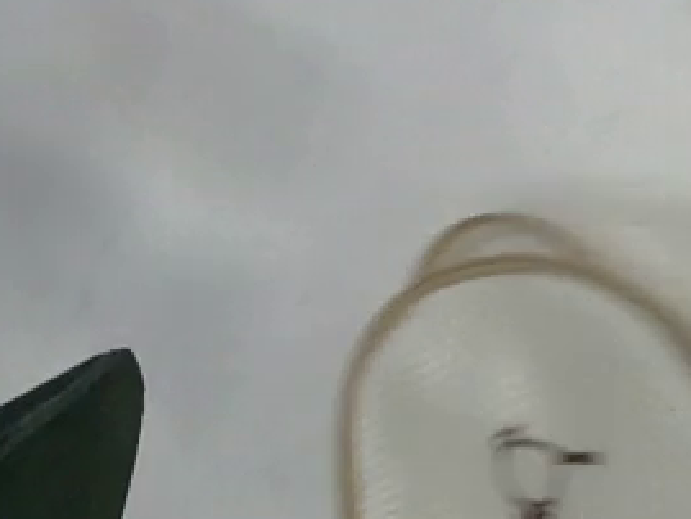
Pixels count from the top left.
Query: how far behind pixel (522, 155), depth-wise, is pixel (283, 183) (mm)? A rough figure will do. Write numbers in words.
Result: sixty-five millimetres
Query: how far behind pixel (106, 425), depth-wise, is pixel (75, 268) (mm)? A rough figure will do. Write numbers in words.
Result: three hundred ninety-one millimetres
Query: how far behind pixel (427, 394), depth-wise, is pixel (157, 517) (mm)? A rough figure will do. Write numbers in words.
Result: one hundred twenty-three millimetres
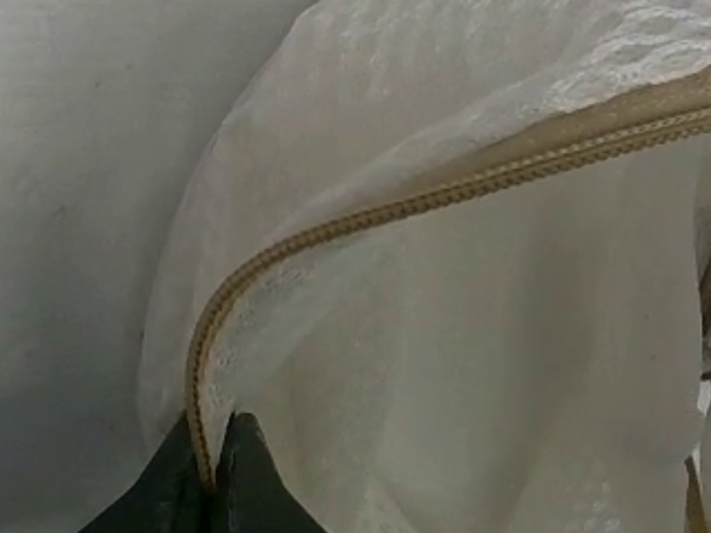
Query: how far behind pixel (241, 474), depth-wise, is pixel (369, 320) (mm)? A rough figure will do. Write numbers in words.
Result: fifty-six millimetres
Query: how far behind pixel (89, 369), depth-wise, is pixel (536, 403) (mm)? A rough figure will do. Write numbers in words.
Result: sixty-five millimetres
